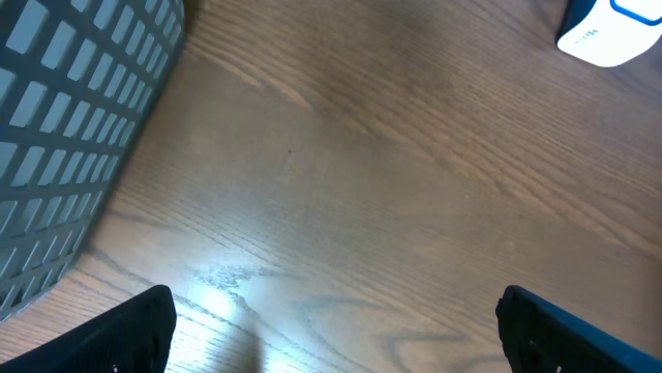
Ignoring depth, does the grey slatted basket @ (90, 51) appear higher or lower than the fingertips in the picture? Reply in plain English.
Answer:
In the picture, the grey slatted basket @ (90, 51) appears higher than the fingertips.
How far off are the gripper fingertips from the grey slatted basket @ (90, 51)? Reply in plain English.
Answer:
The grey slatted basket lies roughly 229 millimetres from the fingertips.
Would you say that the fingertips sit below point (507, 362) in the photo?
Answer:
No.
